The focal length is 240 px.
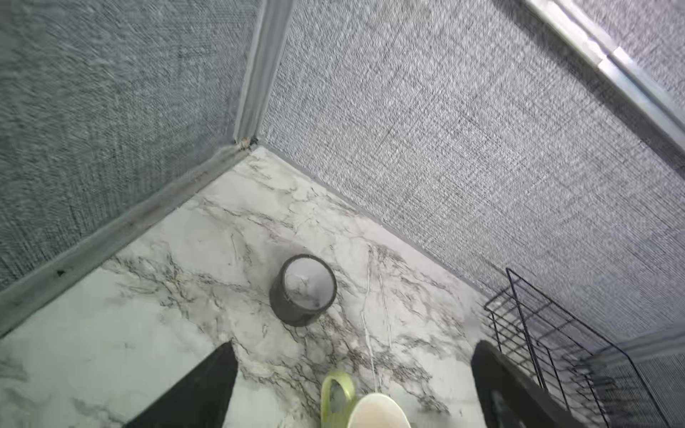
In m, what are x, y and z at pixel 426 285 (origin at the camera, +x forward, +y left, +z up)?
(0.573, -0.176, -0.146)

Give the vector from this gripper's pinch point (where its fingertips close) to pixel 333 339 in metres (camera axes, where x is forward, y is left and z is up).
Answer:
(0.288, 0.030, -0.128)

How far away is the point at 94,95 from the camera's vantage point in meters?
0.260

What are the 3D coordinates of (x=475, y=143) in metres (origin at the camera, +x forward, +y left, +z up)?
(0.517, -0.264, 0.154)

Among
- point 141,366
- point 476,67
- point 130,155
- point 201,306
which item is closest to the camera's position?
point 141,366

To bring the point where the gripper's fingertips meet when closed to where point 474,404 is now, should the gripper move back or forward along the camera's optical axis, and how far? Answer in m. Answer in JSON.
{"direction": "back", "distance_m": 0.025}

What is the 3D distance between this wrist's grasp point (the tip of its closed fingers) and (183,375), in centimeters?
28.3

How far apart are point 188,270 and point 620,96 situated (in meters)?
0.754

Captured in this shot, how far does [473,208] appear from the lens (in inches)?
23.61

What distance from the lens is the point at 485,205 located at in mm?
589

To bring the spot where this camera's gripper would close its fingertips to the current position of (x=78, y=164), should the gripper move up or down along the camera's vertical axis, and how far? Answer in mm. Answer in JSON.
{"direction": "up", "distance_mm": 112}

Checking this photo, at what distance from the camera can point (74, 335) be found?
0.247 metres

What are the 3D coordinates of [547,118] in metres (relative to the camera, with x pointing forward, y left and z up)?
(0.461, -0.375, 0.183)

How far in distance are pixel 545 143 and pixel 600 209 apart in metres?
0.203

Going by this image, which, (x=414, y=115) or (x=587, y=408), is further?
(x=587, y=408)

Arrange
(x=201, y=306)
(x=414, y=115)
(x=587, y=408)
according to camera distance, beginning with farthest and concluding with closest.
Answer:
1. (x=587, y=408)
2. (x=414, y=115)
3. (x=201, y=306)

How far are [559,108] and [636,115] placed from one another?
0.124 meters

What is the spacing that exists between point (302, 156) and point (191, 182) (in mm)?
257

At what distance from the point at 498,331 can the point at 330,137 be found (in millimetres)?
615

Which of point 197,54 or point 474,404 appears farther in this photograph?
point 197,54

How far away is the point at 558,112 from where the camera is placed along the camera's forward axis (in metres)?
0.451

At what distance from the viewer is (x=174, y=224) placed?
36.1 cm

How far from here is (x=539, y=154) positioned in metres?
0.499

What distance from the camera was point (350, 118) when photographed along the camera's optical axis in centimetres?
54.6

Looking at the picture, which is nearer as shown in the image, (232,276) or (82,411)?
(82,411)

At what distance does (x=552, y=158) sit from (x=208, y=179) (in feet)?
2.260

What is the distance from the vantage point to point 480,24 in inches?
15.91
